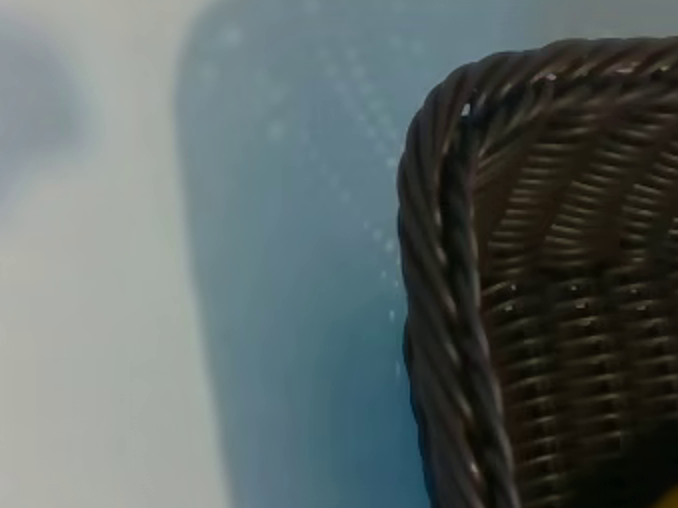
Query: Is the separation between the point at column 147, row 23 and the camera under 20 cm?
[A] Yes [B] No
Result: B
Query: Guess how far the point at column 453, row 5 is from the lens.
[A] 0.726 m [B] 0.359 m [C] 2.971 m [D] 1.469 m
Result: B
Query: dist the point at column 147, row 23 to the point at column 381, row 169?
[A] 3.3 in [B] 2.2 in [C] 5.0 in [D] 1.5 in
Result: A
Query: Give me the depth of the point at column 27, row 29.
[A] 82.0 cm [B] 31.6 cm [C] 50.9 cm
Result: B
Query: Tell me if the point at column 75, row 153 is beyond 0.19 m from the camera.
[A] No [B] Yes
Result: B
